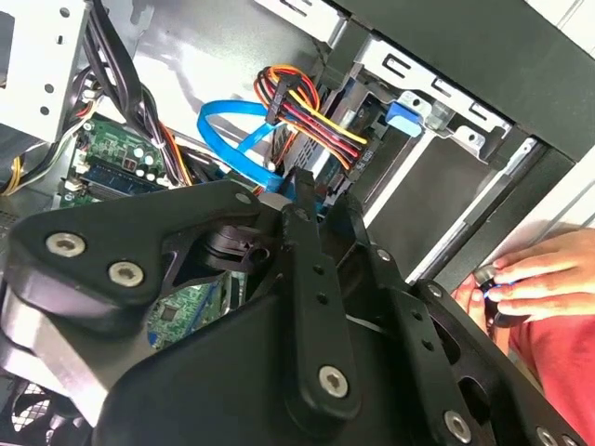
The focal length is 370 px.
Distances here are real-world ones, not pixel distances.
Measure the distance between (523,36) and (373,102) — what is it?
2.65 inches

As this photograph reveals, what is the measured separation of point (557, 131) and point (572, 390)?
21.36 inches

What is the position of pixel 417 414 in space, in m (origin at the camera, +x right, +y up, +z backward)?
(0.022, -0.035, -0.067)

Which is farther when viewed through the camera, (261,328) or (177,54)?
(177,54)

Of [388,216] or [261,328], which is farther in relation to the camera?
[388,216]

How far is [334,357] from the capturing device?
67 mm

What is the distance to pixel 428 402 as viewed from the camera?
2.63 inches

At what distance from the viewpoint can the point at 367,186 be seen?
19.7cm

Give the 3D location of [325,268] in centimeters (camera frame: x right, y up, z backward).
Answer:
(0.8, -1.2, -9.3)

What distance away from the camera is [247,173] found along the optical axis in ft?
0.506

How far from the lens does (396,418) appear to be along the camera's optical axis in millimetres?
69

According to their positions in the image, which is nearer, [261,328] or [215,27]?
[261,328]

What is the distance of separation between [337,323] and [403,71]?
118 millimetres

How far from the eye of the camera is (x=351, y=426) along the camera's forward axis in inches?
2.50

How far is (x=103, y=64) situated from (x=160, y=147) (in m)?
0.066

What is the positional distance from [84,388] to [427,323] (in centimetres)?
7.4

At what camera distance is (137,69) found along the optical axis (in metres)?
0.296

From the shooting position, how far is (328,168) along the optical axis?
19.5 centimetres

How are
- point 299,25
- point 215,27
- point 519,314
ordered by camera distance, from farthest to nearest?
point 519,314, point 215,27, point 299,25

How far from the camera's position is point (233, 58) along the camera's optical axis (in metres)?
0.298

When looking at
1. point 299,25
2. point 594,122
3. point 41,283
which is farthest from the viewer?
point 594,122

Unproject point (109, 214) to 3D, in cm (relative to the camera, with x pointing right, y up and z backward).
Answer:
(-4.0, 0.2, -7.9)

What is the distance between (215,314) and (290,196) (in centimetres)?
24.3
